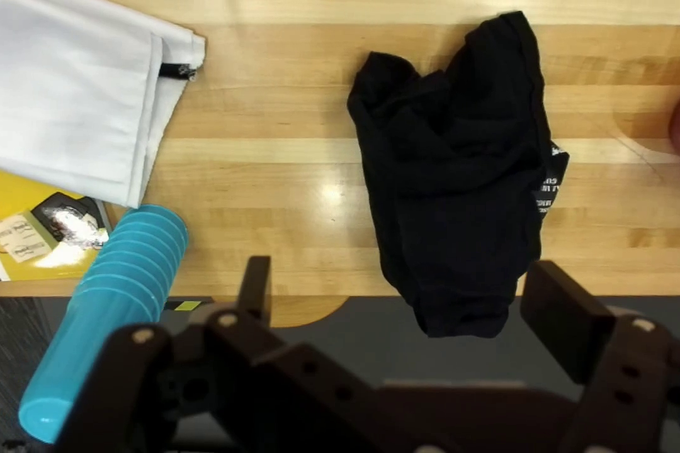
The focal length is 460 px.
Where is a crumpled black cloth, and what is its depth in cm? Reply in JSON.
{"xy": [453, 176], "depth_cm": 34.5}
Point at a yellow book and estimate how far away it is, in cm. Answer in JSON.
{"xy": [26, 221], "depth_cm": 48.0}
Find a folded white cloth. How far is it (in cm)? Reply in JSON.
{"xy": [38, 94], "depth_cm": 39.7}
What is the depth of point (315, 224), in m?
0.51
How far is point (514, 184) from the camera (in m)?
0.35
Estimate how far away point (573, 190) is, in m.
0.49
